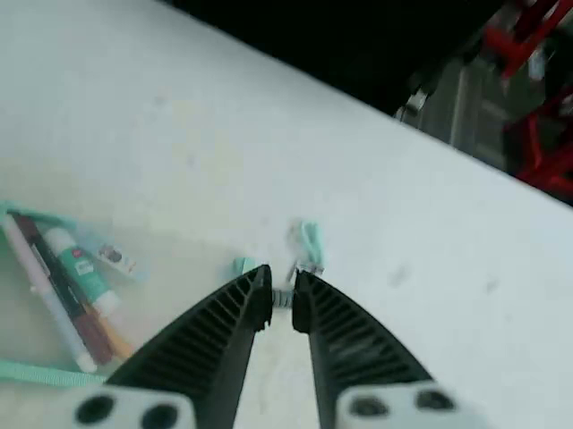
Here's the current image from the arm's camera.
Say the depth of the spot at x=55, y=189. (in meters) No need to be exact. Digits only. 0.36
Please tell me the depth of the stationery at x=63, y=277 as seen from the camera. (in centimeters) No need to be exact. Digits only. 33
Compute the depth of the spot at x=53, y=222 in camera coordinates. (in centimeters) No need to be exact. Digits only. 35
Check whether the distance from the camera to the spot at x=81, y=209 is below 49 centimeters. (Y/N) Y
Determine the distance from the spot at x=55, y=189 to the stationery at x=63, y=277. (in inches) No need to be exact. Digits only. 3
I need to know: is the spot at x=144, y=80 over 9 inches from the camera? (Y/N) Y
